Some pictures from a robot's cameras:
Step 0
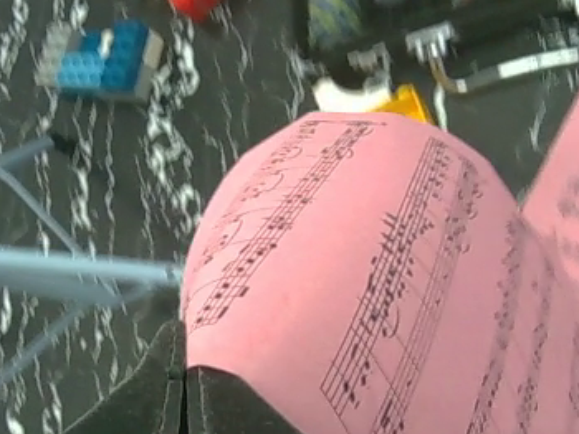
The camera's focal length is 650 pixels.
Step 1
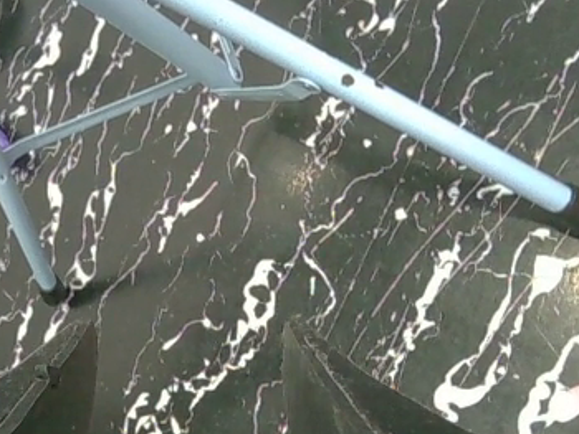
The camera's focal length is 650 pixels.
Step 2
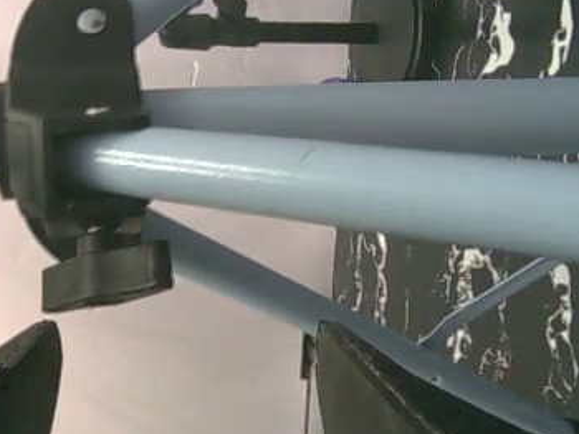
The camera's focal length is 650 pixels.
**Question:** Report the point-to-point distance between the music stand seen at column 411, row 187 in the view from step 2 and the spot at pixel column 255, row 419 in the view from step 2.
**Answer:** About 29.6 in

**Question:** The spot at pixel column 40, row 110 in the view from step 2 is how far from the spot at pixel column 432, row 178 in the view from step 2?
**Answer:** About 2.9 in

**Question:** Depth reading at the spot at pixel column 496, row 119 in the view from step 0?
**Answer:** About 18.3 in

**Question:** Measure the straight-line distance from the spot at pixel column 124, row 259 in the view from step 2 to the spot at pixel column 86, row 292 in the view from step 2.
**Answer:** About 0.4 in

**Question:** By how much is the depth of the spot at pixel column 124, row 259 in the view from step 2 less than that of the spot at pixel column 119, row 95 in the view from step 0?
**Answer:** 19.4 in

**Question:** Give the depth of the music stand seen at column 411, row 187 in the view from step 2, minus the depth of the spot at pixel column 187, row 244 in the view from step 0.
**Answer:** -17.6 in

